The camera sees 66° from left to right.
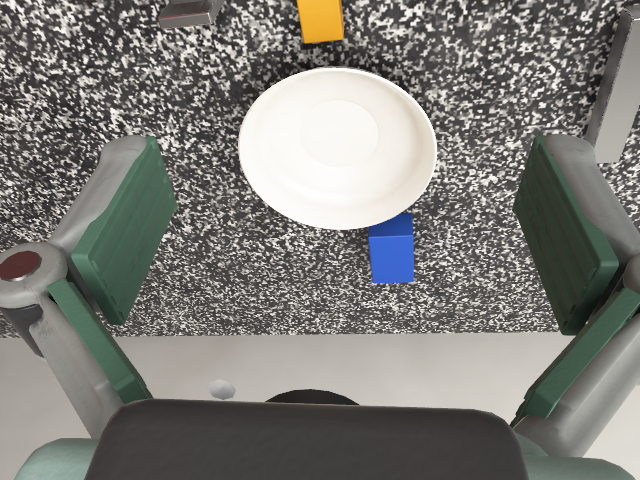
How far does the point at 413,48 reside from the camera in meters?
0.460

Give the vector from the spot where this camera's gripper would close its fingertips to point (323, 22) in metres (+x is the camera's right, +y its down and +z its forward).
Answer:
(-0.003, -0.170, 0.292)

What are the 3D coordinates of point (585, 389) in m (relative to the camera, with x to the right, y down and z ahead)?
(0.040, 0.023, 0.074)

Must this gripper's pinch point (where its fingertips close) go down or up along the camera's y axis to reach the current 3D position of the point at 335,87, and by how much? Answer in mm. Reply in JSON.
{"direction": "up", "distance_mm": 130}

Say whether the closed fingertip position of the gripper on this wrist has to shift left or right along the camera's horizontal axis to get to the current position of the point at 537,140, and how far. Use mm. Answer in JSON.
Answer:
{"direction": "right", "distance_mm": 48}

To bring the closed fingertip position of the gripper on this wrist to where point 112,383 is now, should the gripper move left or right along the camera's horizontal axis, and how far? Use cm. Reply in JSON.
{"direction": "left", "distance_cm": 3.9}

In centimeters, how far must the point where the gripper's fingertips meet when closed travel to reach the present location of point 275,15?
36.6

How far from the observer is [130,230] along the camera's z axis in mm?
115

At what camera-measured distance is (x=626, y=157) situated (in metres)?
0.528

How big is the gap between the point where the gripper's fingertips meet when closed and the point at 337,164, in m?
0.427

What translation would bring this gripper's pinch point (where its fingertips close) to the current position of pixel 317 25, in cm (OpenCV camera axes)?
(-0.8, -16.8, 29.4)

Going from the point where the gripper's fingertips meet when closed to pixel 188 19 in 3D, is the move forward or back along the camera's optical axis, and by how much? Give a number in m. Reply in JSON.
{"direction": "forward", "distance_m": 0.250}

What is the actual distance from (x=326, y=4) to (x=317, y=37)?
30 mm

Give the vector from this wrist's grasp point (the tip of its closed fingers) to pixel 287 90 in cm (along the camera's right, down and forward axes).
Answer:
(-3.8, -12.7, 34.6)

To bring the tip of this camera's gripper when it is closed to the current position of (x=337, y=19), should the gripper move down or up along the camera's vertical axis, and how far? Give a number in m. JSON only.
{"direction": "up", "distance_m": 0.171}

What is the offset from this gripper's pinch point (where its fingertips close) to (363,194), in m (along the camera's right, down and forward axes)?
(0.045, -0.034, 0.435)

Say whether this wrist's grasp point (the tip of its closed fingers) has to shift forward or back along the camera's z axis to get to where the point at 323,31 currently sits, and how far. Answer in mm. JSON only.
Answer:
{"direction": "forward", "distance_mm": 297}

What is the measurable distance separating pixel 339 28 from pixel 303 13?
33 millimetres

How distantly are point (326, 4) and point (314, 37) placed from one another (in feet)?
0.100

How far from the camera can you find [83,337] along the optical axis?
84 mm
